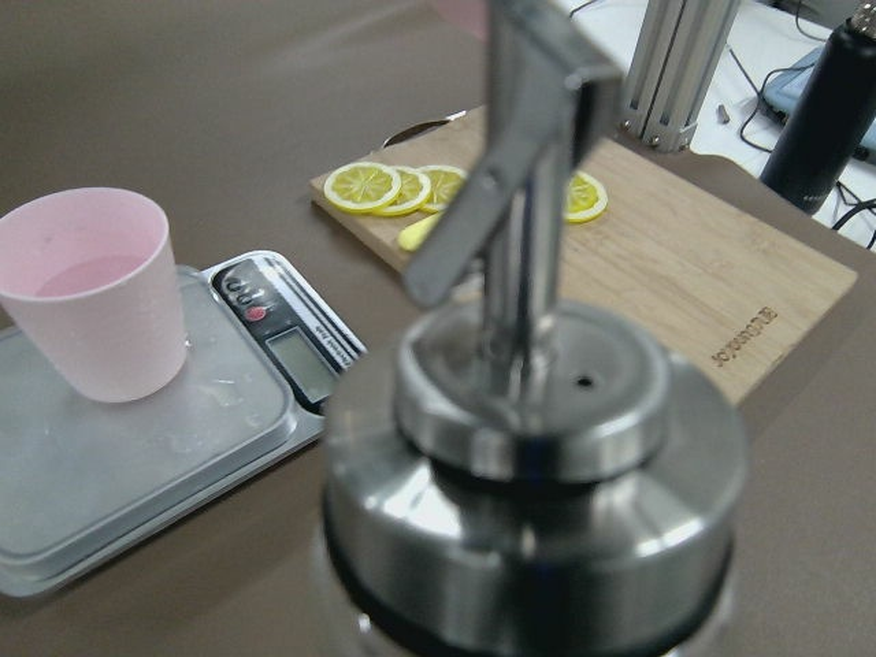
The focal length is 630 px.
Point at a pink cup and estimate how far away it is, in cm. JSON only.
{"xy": [107, 318], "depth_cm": 26.1}
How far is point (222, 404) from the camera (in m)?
0.319
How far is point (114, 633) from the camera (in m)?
0.281
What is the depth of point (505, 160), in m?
0.107
